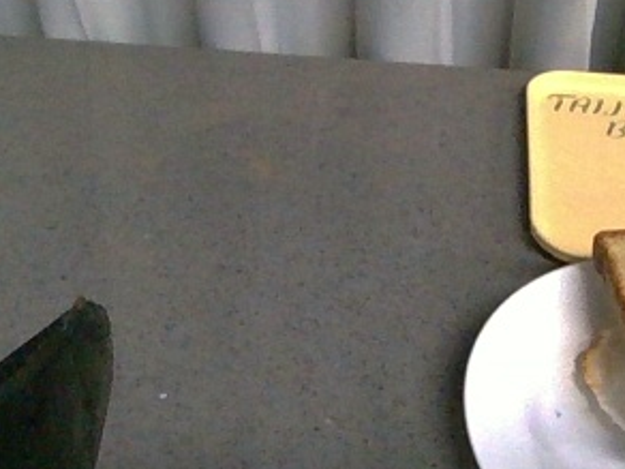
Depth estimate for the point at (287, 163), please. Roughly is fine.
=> Roughly 0.58 m.
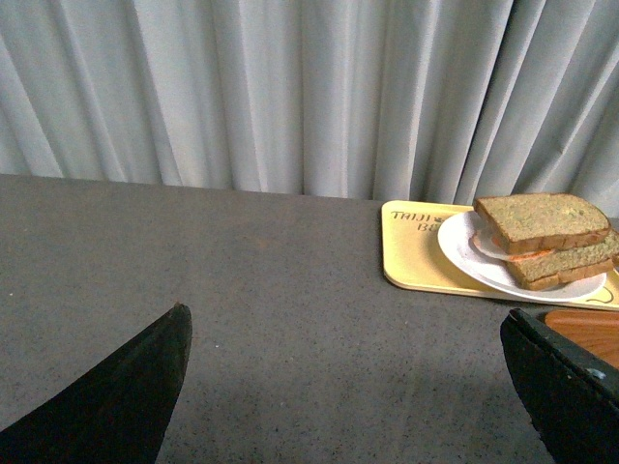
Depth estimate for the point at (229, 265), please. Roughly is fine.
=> Roughly 0.53 m.
